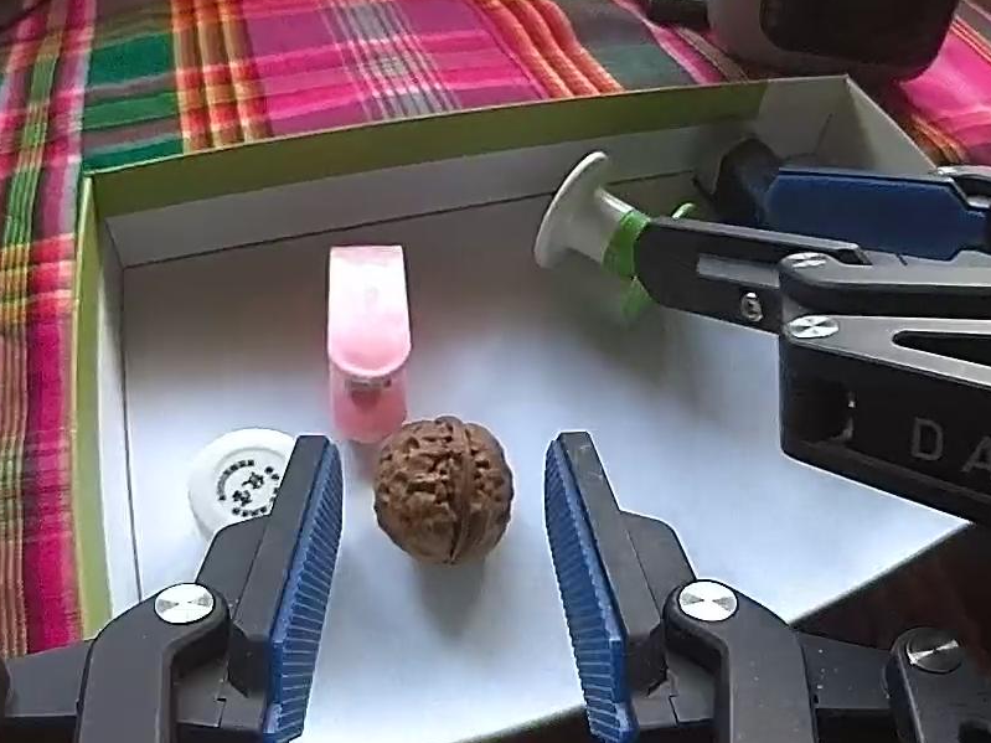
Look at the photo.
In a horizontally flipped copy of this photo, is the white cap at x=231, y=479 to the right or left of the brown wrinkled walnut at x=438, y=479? right
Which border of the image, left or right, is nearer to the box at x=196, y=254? left
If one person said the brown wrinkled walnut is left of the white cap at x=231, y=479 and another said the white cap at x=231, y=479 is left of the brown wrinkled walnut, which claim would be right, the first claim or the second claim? the second claim
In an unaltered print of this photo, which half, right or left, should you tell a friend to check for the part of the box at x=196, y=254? left
